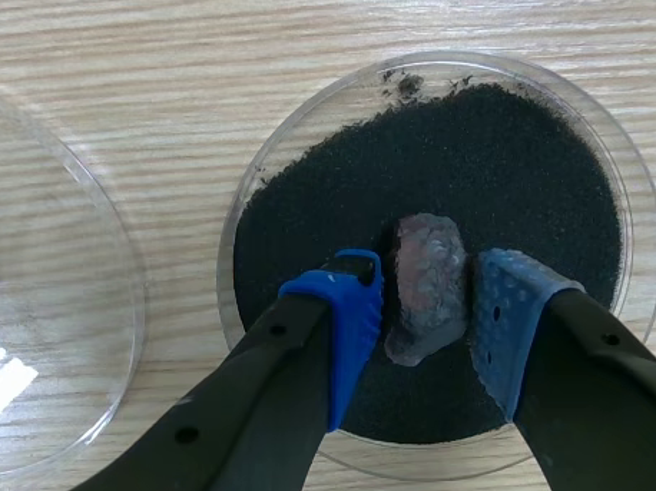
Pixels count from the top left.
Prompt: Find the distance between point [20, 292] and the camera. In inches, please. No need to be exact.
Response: 5 in

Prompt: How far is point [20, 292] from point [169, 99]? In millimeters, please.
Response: 55 mm

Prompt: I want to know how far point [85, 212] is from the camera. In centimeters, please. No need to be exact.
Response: 12 cm

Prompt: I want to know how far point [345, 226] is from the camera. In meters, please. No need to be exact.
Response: 0.12 m

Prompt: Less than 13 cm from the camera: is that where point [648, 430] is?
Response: Yes

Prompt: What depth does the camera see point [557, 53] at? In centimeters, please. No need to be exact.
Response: 12 cm

